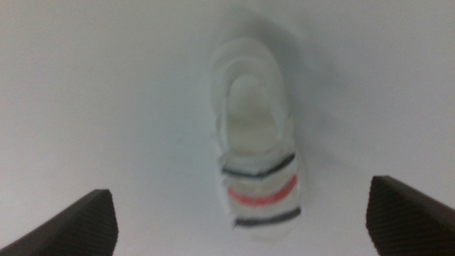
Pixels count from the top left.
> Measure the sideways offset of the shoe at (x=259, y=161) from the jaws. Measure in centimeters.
Right: 1.3 centimeters
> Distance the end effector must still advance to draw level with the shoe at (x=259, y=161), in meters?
0.054 meters
